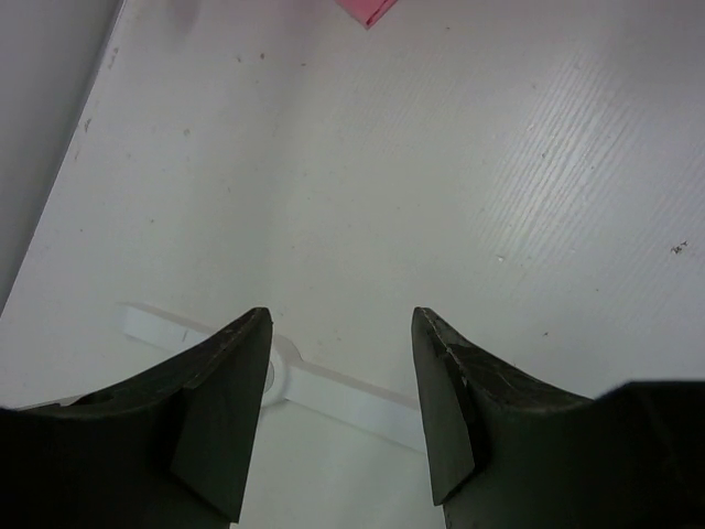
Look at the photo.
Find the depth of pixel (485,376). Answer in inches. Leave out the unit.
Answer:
3.4
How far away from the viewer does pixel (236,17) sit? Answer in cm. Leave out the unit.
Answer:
41.8
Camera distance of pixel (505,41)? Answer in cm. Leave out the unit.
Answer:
31.8
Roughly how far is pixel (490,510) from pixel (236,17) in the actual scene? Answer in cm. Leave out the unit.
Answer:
46.6
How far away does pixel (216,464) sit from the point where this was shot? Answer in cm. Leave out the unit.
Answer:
9.4
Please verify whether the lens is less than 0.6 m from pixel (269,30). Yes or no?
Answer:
yes
